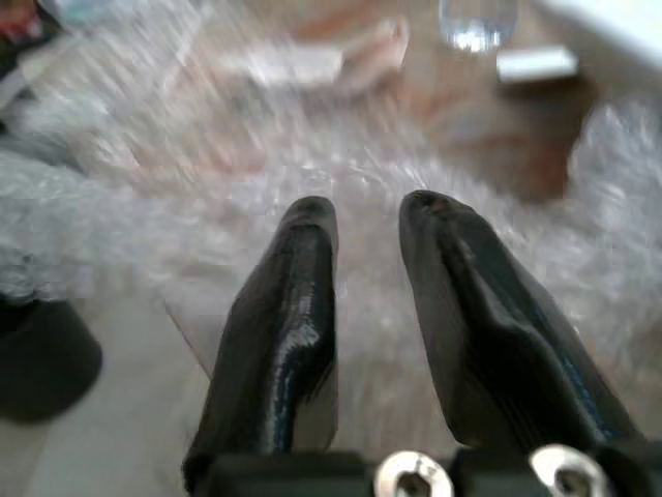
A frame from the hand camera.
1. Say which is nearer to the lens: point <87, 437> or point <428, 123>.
Point <428, 123>.
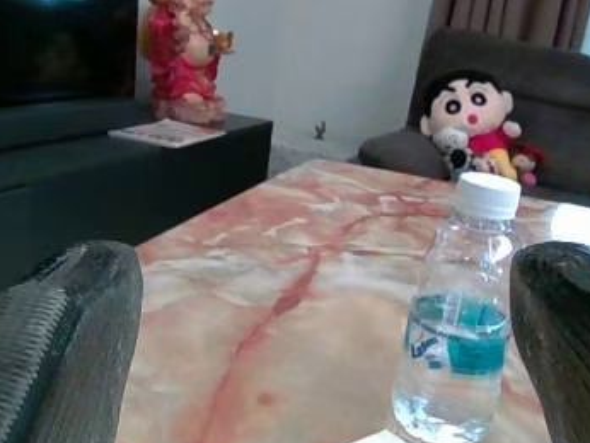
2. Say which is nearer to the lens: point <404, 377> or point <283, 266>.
Point <404, 377>.
